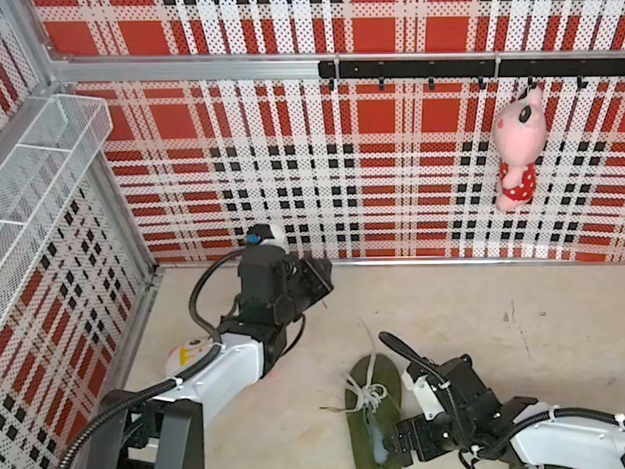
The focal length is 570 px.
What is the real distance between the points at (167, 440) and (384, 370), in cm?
52.6
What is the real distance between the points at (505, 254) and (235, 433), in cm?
70.1
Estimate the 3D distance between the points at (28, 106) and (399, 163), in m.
0.618
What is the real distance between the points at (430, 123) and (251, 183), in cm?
37.3
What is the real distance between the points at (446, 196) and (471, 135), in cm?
15.2
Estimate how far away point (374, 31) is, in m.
0.891
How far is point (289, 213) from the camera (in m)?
1.192
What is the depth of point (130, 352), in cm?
111.8
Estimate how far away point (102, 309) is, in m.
1.112
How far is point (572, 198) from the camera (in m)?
1.174
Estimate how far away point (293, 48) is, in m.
0.910
